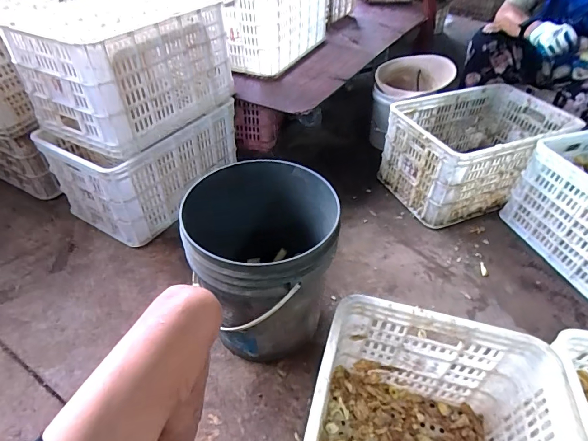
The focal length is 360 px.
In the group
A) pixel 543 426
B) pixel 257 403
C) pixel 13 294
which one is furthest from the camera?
pixel 13 294

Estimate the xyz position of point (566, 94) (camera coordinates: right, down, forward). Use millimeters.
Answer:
(1034, -478, 1388)

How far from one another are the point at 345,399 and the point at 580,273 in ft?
2.576

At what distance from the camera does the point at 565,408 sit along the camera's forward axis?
532 millimetres

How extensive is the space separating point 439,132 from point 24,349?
150.3cm

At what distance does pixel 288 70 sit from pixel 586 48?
950 mm

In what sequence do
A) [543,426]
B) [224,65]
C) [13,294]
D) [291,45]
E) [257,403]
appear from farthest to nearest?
[291,45]
[224,65]
[13,294]
[257,403]
[543,426]

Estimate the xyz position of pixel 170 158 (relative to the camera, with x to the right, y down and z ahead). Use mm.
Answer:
(-365, -184, 1068)

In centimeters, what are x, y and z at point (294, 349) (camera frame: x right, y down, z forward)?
(0.1, 30.9, 86.8)

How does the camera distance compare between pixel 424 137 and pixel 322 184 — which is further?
pixel 424 137

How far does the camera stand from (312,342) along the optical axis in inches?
34.53

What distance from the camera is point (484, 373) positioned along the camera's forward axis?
69.2 cm

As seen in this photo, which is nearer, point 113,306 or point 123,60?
point 123,60

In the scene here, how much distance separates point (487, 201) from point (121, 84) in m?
1.181

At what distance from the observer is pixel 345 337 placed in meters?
0.717

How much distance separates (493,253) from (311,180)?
0.708 m

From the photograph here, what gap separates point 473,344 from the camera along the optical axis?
63.4 cm

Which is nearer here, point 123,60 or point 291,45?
point 123,60

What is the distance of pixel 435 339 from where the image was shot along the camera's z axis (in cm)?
65.3

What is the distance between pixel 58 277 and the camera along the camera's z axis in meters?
1.032

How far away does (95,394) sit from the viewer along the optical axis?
16.21 inches

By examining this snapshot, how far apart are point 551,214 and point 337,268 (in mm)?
667

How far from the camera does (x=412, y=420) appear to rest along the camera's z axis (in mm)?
753
